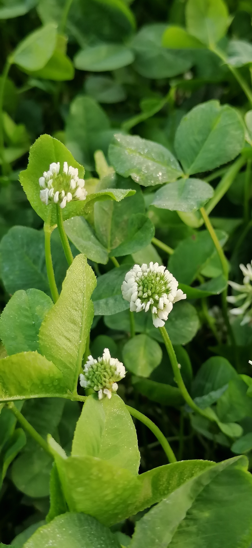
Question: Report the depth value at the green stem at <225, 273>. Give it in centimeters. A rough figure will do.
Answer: Roughly 23 centimeters from the viewpoint.

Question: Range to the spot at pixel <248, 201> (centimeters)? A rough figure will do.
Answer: It's 31 centimeters away.

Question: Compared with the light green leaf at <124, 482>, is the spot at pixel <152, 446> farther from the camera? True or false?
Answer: True.

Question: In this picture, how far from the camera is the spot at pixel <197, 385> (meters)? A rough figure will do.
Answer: 0.24 meters.

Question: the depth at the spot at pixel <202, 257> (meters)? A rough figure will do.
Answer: Somewhere near 0.24 meters.

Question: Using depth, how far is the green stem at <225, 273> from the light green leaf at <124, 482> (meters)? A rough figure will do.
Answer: It's about 0.11 meters.

